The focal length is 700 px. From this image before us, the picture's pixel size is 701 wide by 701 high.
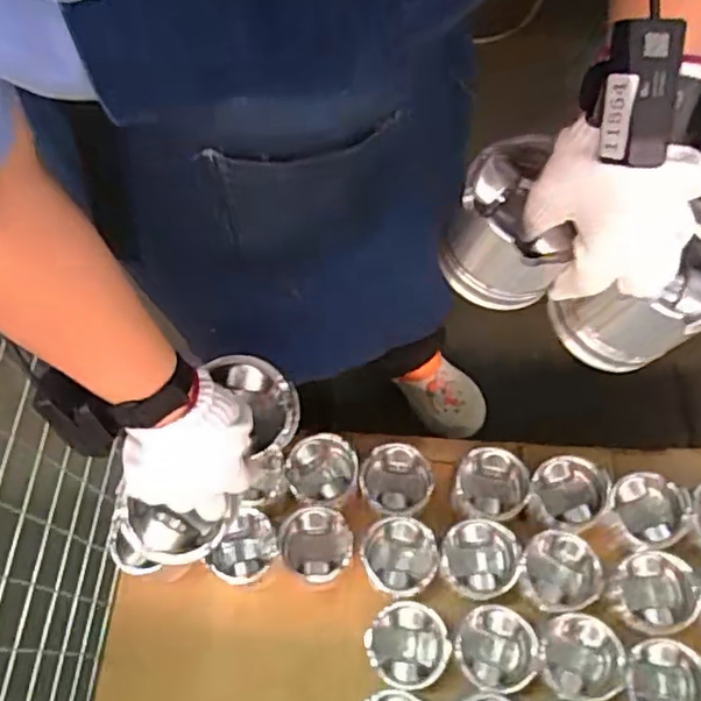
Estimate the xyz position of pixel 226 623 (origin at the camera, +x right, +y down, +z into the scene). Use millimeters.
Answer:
(-163, 358, 920)

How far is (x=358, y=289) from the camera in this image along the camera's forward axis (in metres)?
0.674

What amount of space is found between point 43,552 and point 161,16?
0.649 meters

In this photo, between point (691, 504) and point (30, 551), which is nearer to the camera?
point (30, 551)

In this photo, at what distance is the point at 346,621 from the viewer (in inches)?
36.85

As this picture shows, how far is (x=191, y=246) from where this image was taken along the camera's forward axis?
1.787 feet

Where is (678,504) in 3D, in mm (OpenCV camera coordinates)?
(400, 188, 860)

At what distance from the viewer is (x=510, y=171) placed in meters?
0.462

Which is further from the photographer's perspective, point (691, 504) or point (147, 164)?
point (691, 504)

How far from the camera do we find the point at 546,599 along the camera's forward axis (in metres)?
0.834

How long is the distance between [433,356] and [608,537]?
15.26 inches

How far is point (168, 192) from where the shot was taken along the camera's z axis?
484 millimetres

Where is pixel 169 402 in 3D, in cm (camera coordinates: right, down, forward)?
(-12.5, 3.6, 48.1)

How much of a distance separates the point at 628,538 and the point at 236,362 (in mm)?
543

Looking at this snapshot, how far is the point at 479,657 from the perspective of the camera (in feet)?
2.751

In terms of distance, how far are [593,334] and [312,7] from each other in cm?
33.1

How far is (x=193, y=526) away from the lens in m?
0.610

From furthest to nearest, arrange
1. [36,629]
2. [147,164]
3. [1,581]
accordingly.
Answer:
[36,629], [1,581], [147,164]

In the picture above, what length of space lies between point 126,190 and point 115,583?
60.2 centimetres

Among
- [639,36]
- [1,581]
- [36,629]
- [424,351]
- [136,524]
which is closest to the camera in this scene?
[639,36]

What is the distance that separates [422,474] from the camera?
0.918 metres

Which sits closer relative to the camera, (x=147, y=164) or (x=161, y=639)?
(x=147, y=164)

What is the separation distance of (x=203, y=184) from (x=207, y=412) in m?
0.161
